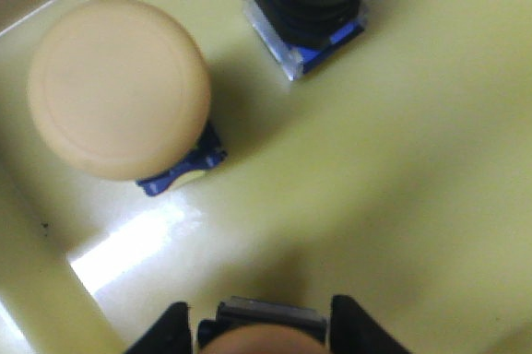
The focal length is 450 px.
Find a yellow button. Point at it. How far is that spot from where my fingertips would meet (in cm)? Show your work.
Where the fingertips would meet: pixel (269, 335), depth: about 11.7 cm
Yellow button: pixel (118, 91), depth: about 9.7 cm
Ahead = object depth - fingertip depth = 9.7 - 11.7 = -2.0 cm
Right of the fingertips: about -3.3 cm
Down from the fingertips: about -5.7 cm
Total distance = sqrt(ahead^2 + right^2 + down^2) = sqrt((-2.0)^2 + (-3.3)^2 + (-5.7)^2) = 6.9 cm
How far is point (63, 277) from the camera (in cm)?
17.1
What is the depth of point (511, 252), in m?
0.178
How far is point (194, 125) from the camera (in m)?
0.100
